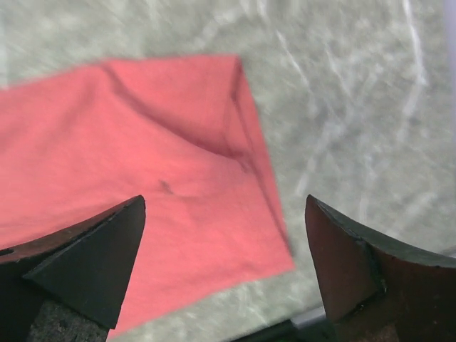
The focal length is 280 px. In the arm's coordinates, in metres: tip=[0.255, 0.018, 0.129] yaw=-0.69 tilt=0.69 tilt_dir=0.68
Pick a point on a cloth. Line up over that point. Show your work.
Cloth: pixel (97, 135)
Going straight down, the gripper lands at: (208, 162)
Error right in the picture ~ -0.098 m
Error up in the picture ~ 0.028 m
Picture right, in the arm's axes = (cos(yaw), sin(yaw)) = (cos(-0.69), sin(-0.69)) = (0.771, -0.637)
Picture up, in the arm's axes = (-sin(yaw), cos(yaw)) = (0.637, 0.771)
Move = error right * picture right + error up * picture up = -0.098 * (0.771, -0.637) + 0.028 * (0.637, 0.771) = (-0.058, 0.084) m
Goal = tip + move = (0.255, 0.018) + (-0.058, 0.084) = (0.197, 0.102) m
Distance to move = sqrt((-0.058)**2 + 0.084**2) = 0.102 m
Lined up already (within 0.02 m)? 0.102 >= 0.02, so no
